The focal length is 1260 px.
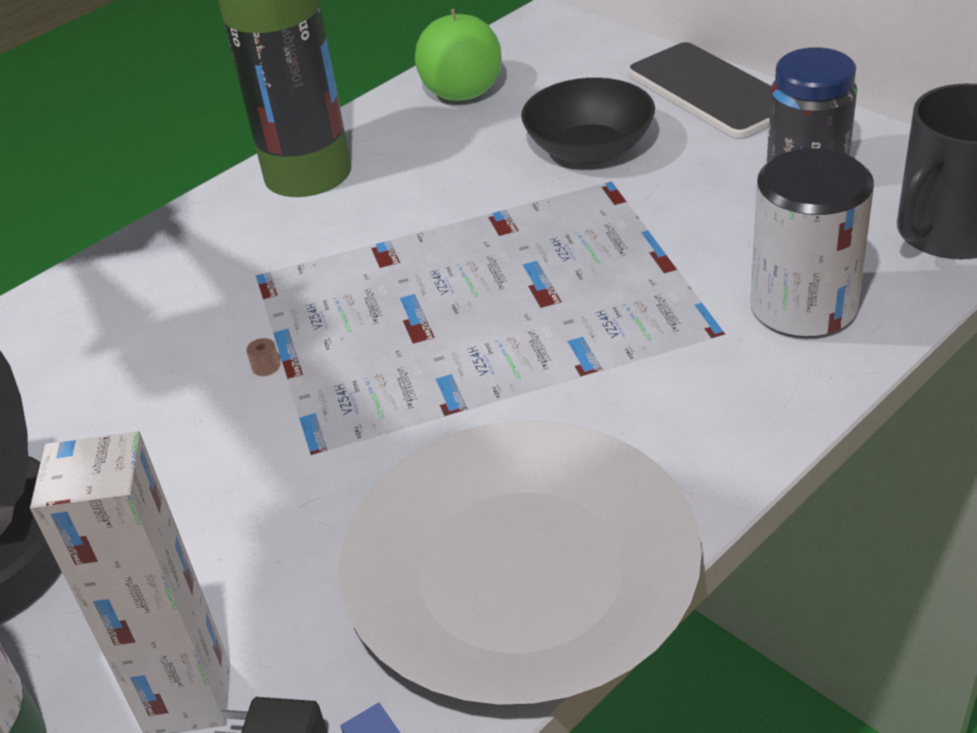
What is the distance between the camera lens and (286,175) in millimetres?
1042

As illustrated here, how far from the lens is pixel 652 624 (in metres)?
0.68

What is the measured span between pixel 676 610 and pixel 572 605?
62 mm

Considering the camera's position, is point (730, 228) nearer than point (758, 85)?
Yes

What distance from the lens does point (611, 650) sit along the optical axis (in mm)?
675

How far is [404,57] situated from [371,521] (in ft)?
7.79

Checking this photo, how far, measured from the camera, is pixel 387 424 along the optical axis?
841 millimetres

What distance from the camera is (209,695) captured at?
0.66m

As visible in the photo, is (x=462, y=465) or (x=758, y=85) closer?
(x=462, y=465)

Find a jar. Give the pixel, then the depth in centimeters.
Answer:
(812, 102), 94.2 centimeters

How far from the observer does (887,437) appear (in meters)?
1.27

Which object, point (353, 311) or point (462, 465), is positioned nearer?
point (462, 465)

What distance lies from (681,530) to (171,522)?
28.7cm

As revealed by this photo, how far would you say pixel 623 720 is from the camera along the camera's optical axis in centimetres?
160.8

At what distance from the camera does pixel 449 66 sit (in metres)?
1.10

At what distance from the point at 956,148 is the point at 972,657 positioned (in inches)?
27.94

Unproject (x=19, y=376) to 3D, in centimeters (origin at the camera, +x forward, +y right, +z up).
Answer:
(91.5, -34.0, -0.7)

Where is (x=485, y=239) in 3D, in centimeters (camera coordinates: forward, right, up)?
(98.6, -0.2, 9.9)

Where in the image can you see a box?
[133, 580]
